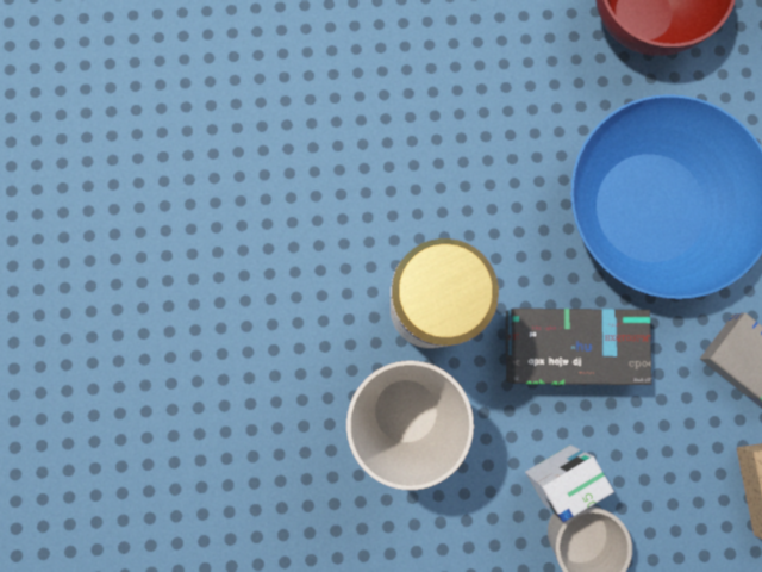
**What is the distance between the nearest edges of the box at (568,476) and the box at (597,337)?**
Roughly 0.042 m.

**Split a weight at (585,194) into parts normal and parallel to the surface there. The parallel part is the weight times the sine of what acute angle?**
Roughly 50 degrees.

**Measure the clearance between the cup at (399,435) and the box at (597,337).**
Roughly 0.043 m.

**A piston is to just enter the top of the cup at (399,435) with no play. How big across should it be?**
Roughly 0.064 m.

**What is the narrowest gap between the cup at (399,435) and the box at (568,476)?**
Roughly 0.058 m.

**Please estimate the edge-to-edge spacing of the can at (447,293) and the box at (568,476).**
Roughly 0.100 m.

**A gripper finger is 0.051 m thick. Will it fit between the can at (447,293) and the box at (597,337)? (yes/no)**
No.

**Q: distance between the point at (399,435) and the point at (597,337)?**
Roughly 0.144 m.

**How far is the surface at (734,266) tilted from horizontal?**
Roughly 63 degrees.

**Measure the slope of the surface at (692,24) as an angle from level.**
Roughly 49 degrees.

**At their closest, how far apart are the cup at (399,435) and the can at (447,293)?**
Roughly 0.010 m.

